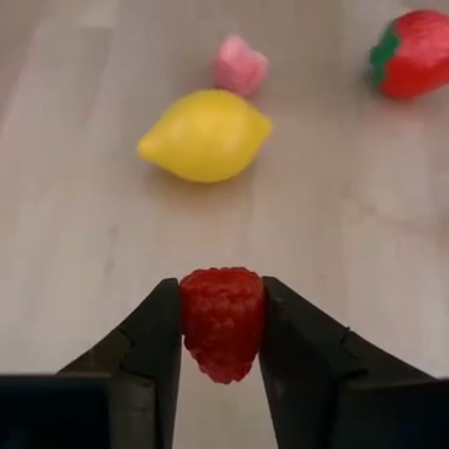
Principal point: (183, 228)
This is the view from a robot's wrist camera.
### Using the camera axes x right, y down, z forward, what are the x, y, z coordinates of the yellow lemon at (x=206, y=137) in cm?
1.0, -4.0, 17.9

